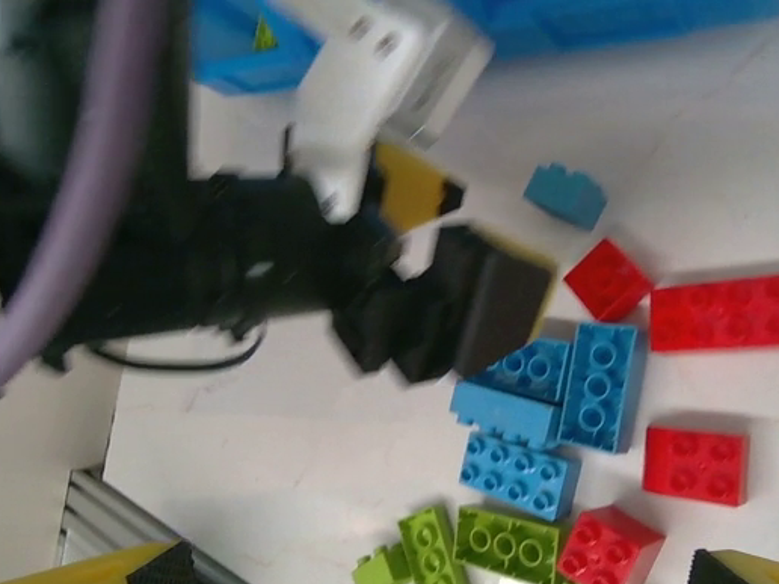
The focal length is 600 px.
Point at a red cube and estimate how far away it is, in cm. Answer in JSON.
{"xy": [696, 467], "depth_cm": 26.8}
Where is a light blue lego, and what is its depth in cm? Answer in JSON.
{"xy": [609, 358], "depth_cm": 29.9}
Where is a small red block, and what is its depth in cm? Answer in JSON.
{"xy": [609, 282], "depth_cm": 30.1}
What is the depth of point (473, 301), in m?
0.223
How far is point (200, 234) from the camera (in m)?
0.197
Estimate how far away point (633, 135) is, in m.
0.324
